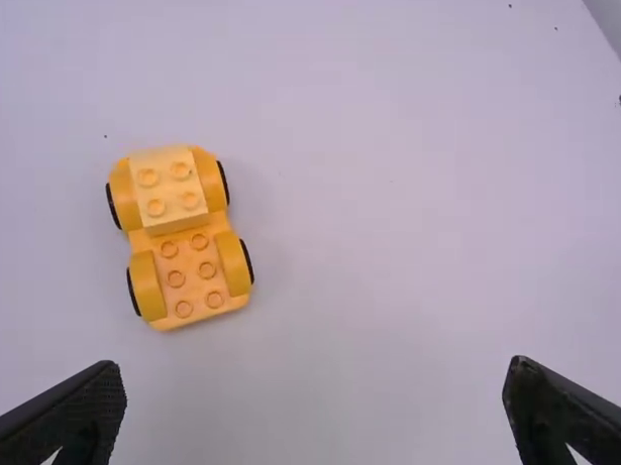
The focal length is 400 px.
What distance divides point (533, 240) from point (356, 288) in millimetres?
141

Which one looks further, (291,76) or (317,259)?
(291,76)

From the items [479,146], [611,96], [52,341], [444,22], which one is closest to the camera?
[52,341]

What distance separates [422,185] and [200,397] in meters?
0.193

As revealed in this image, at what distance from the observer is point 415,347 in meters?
0.239

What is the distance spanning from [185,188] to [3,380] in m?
0.128

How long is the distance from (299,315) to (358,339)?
0.126 feet

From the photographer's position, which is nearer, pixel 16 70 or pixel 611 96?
pixel 16 70

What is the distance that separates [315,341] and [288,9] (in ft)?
0.777

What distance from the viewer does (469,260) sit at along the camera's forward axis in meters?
0.265

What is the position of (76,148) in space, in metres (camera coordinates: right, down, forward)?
(-0.136, -0.048, 0.228)

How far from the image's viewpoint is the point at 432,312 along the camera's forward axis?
0.249 m

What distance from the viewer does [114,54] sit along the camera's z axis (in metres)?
0.250

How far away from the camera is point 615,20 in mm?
380

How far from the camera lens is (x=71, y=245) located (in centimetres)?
21.2

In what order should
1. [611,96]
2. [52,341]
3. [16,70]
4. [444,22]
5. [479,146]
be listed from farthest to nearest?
[611,96] → [444,22] → [479,146] → [16,70] → [52,341]

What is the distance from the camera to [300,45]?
11.20 inches

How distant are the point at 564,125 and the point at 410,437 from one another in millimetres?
274

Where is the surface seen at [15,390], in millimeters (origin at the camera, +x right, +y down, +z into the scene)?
(-142, 77, 188)

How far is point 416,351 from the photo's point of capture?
9.41 inches

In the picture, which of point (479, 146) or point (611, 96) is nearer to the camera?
point (479, 146)

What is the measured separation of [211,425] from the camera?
0.203 metres

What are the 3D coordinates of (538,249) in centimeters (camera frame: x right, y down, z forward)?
(16.3, 1.2, 28.1)
